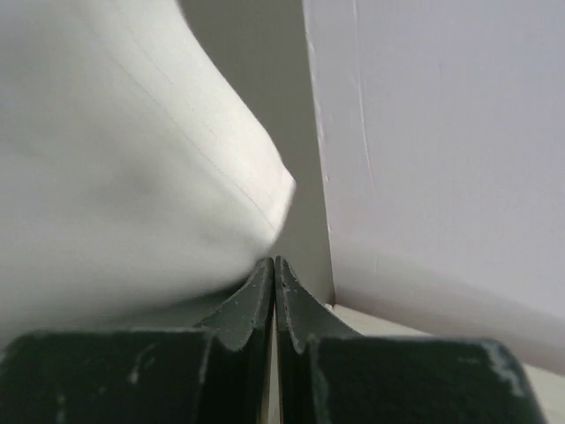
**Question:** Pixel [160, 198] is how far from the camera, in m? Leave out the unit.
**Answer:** 0.121

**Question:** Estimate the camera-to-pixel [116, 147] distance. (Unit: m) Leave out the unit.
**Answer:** 0.106

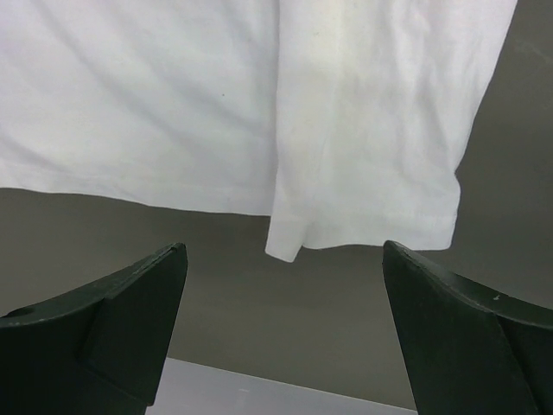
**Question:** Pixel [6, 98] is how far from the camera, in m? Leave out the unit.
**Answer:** 0.206

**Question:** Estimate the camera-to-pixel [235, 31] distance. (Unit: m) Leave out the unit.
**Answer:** 0.175

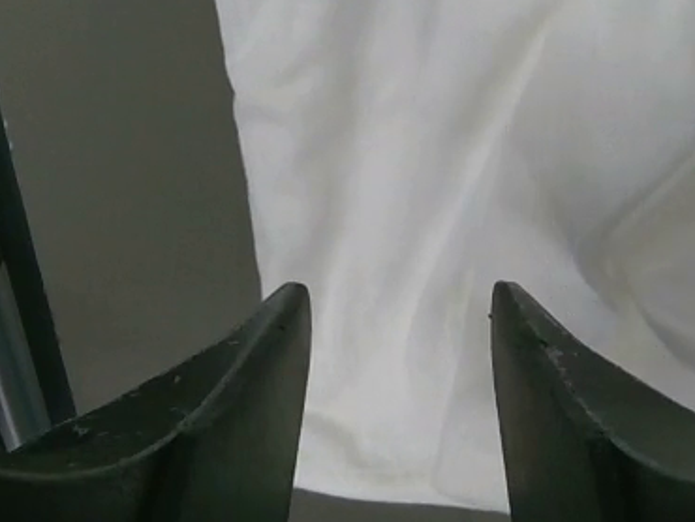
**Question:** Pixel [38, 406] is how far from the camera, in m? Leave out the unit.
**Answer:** 0.382

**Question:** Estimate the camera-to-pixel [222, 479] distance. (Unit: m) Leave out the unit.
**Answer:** 0.083

